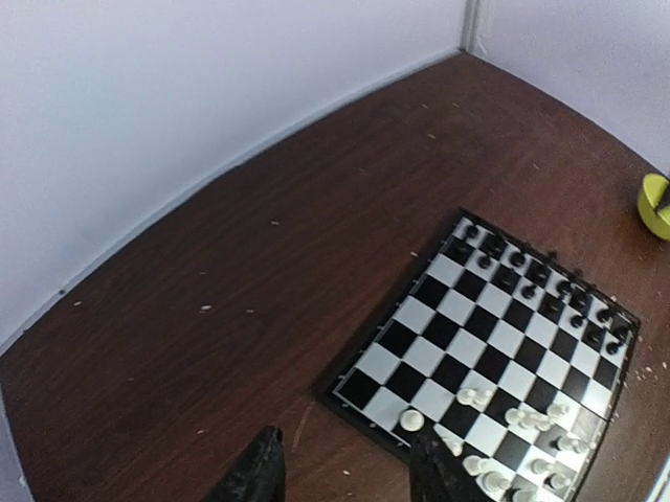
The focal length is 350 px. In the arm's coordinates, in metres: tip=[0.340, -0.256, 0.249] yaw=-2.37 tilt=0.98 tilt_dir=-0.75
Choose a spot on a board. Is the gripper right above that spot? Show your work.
Board: at (462, 326)
Spot straight below the gripper: (364, 452)
Gap right in the image ~ 0.101 m
Gap up in the image ~ 0.121 m
Image right, in the arm's axes = (cos(yaw), sin(yaw)) = (cos(-2.37), sin(-2.37)) = (-0.717, -0.697)
Image up, in the arm's axes = (-sin(yaw), cos(yaw)) = (0.697, -0.717)
Move = gap right * image right + gap up * image up = 0.101 * (-0.717, -0.697) + 0.121 * (0.697, -0.717) = (0.012, -0.157) m
Goal = tip + move = (0.340, -0.256) + (0.012, -0.157) = (0.352, -0.413) m
Distance to move = sqrt(0.012**2 + (-0.157)**2) = 0.157 m
Lined up (within 0.02 m)? 0.157 >= 0.02, so no
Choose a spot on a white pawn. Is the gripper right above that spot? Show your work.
White pawn: at (494, 481)
Spot straight below the gripper: (364, 452)
Gap right in the image ~ 0.119 m
Gap up in the image ~ -0.037 m
Image right, in the arm's axes = (cos(yaw), sin(yaw)) = (cos(-2.37), sin(-2.37)) = (-0.717, -0.697)
Image up, in the arm's axes = (-sin(yaw), cos(yaw)) = (0.697, -0.717)
Move = gap right * image right + gap up * image up = 0.119 * (-0.717, -0.697) + (-0.037) * (0.697, -0.717) = (-0.111, -0.056) m
Goal = tip + move = (0.340, -0.256) + (-0.111, -0.056) = (0.229, -0.312) m
Distance to move = sqrt((-0.111)**2 + (-0.056)**2) = 0.124 m
Lined up (within 0.02 m)? 0.124 >= 0.02, so no
